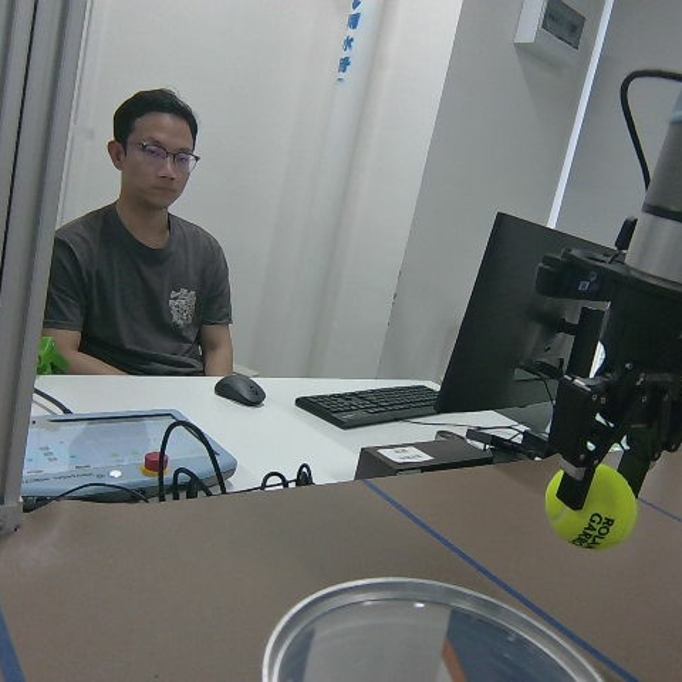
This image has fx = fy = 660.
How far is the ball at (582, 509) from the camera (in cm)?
49.5
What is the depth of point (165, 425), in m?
1.00
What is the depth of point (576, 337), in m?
1.15
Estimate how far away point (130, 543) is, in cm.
54.4
